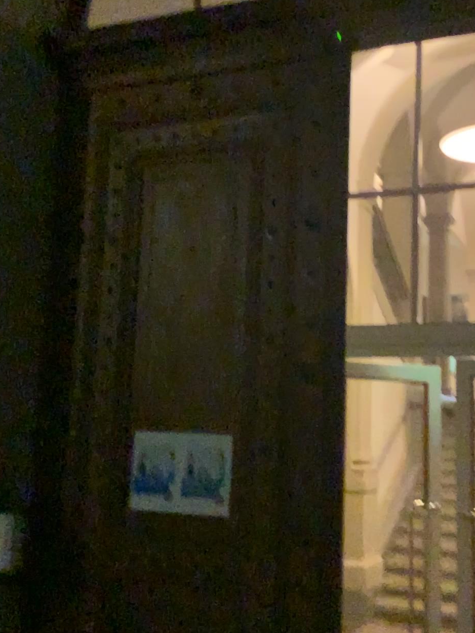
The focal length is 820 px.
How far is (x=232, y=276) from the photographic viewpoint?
318cm

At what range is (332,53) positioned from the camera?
3.07m

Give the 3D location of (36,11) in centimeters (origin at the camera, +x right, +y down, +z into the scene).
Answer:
(-81, -123, 338)

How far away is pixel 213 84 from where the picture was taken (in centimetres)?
330

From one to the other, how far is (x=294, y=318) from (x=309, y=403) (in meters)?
0.32

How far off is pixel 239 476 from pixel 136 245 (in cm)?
104

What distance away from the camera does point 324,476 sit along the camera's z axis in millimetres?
2892

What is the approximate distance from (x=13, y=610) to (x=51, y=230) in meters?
1.49

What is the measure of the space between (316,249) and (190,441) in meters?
0.88

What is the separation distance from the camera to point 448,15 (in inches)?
111

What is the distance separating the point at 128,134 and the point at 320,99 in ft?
2.81

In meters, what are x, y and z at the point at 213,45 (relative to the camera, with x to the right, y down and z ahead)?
(-0.10, -1.08, 3.28)

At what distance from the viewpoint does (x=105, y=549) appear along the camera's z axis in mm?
3231

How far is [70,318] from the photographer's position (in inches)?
135

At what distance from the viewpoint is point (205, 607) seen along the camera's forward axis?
303 centimetres

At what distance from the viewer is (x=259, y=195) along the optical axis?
3.17 meters

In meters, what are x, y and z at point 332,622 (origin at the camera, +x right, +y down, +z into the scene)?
(0.33, 1.05, 2.82)
